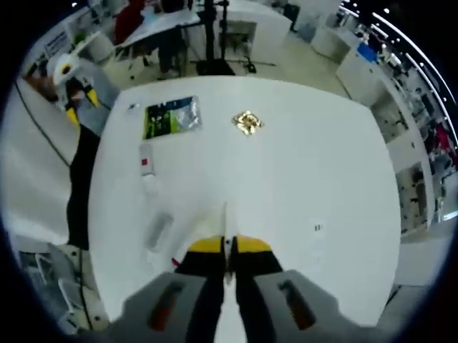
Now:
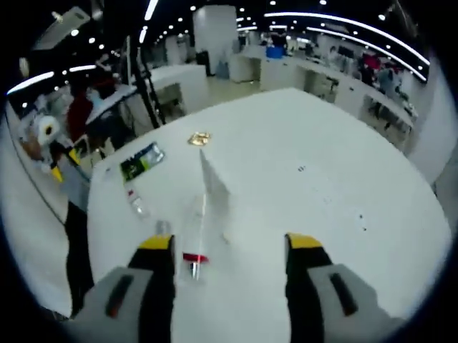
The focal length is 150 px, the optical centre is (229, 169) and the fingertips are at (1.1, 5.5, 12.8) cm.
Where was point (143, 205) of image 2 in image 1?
[154, 184]
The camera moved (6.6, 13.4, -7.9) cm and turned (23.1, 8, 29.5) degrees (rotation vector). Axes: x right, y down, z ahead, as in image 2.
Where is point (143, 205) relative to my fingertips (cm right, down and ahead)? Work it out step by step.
Match in image 1: (154, 184)
Lens distortion: noticeable, but triangulation still works here
Without the rotation = (154, 184) rotated by (-23.1, -8, -29.5) degrees = (148, 309)
Disparity in y = 309 - 205 = 104 px
Pixels from centre = 309 - 169 = 140 px
Depth = (focal length * move down - pixels from centre * move ahead) / disparity = (150 * 13.4 - 140 * (-7.9)) / 104 = (2010 - (-1106)) / 104 = 3116 / 104 = 30.0 cm
Right of the camera ≈ -20.1 cm
Down from the camera ≈ 8.3 cm
Offset = (right, down, depth) - fingertips = (-20.1, 8.3, 30.0) - (1.1, 5.5, 12.8) = (-21.2, 2.8, 17.2) cm
If I closed now, would that point be between the fingertips? no
